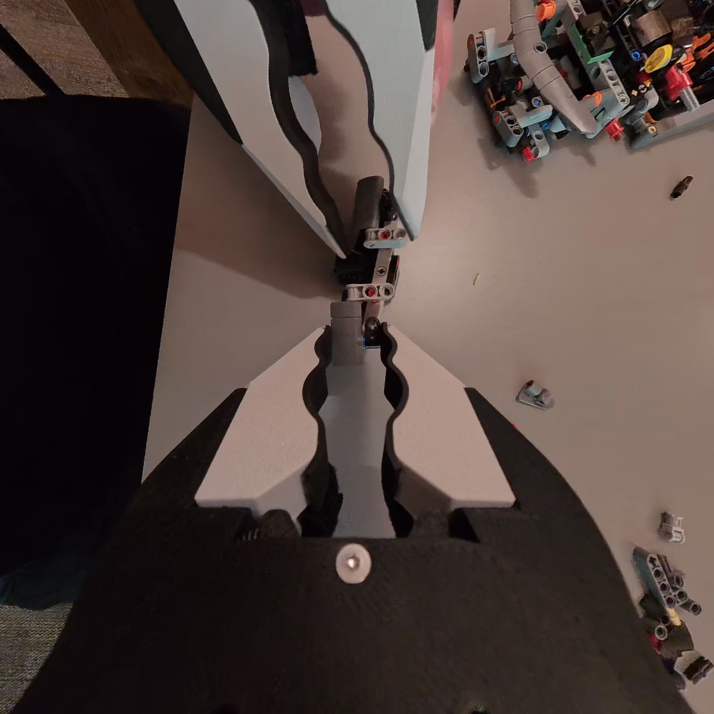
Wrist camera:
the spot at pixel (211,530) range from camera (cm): 5.7
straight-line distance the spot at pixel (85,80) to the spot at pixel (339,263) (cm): 144.4
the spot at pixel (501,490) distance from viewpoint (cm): 6.5
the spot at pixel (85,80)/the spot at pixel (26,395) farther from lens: spot at pixel (85,80)
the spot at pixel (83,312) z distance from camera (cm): 16.9
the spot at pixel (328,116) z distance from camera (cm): 19.4
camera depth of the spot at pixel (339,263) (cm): 16.9
